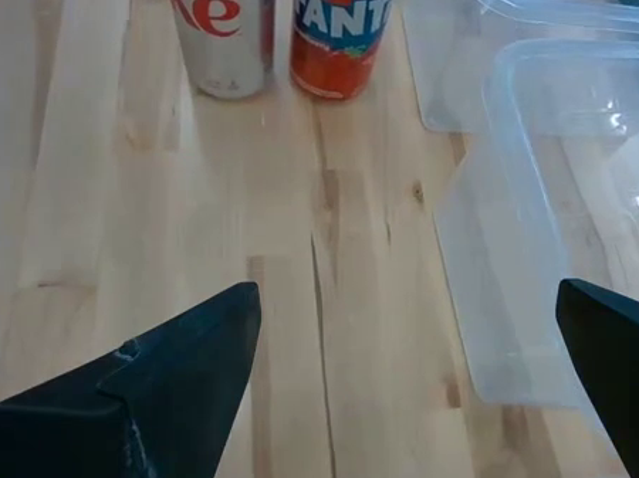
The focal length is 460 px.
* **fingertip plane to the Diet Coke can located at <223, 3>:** 20cm
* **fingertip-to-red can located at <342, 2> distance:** 23cm
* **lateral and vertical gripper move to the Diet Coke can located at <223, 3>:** 10cm left and 8cm up
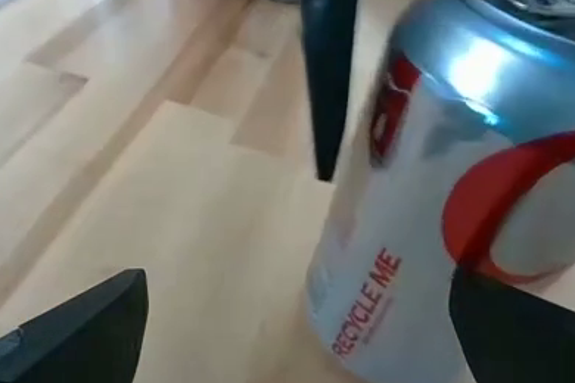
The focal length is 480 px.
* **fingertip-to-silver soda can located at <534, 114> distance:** 6cm
